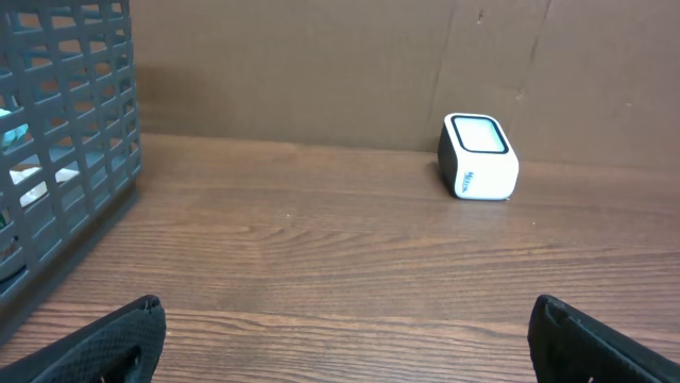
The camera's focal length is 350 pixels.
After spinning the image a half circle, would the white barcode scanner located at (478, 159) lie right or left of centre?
left
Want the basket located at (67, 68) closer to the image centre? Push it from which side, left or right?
left
